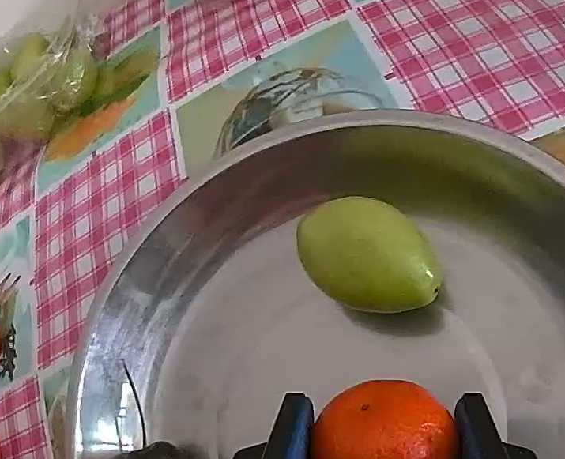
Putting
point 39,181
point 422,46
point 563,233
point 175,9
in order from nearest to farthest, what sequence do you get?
point 563,233 < point 422,46 < point 39,181 < point 175,9

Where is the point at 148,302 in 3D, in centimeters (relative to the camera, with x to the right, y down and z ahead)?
(-6.0, 3.0, 20.7)

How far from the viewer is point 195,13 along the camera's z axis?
1.115 feet

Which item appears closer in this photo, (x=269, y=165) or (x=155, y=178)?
(x=269, y=165)

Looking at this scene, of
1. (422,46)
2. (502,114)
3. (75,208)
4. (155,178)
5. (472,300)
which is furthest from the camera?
(75,208)

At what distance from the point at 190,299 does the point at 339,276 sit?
0.079 meters

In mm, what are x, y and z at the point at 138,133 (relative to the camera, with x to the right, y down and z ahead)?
(-91, -60, 289)

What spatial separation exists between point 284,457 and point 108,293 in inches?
5.33

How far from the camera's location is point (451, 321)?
0.165m

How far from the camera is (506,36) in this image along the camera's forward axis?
8.29 inches

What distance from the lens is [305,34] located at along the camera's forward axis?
26.5 cm

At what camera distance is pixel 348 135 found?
18.6 centimetres

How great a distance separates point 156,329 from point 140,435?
4.7cm

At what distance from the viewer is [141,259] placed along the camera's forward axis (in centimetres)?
20.3

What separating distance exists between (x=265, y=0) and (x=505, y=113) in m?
0.186

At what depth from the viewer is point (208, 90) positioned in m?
0.277

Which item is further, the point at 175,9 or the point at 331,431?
the point at 175,9

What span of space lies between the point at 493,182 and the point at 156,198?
173mm

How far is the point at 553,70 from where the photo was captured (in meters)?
0.193

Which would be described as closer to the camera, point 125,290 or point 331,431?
point 331,431

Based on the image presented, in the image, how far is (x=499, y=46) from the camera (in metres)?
0.210

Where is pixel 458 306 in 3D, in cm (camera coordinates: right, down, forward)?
(6.4, 2.8, 16.6)

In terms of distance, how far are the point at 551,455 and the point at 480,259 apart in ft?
0.252
